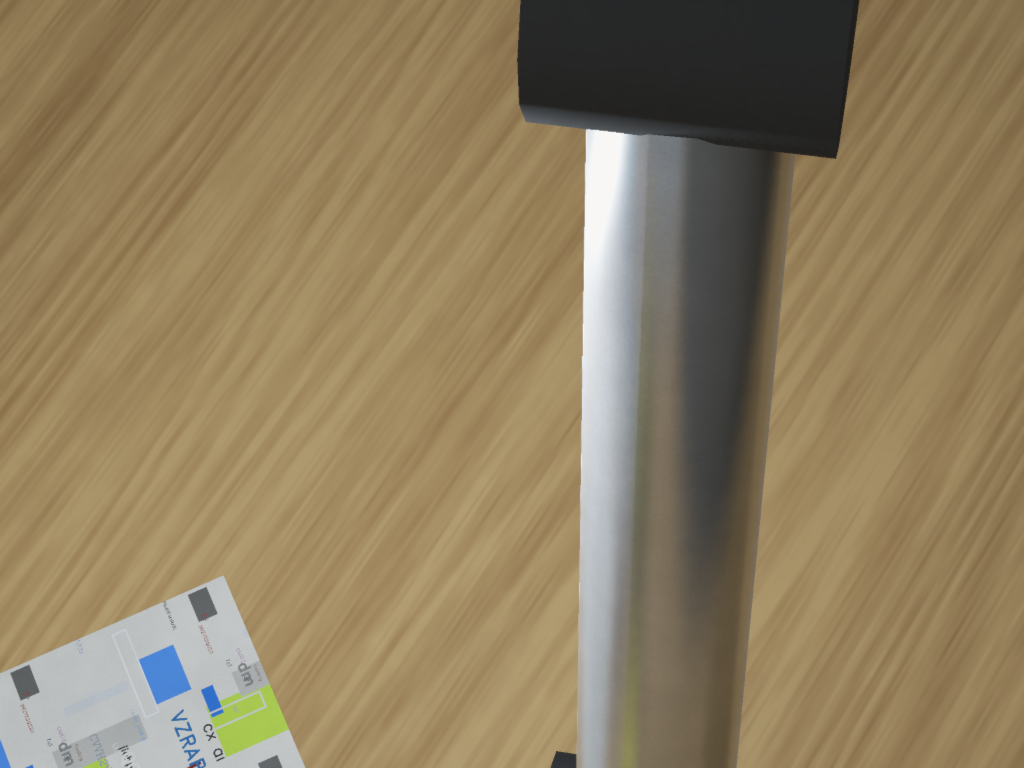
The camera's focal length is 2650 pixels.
point (134, 718) distance from viewpoint: 1039 mm
point (911, 184) range from camera: 1108 mm
point (38, 656) camera distance: 1052 mm
point (27, 692) camera range: 1046 mm
point (823, 564) distance from viewpoint: 1045 mm
point (519, 619) camera range: 1045 mm
lens-to-point (307, 558) distance: 1061 mm
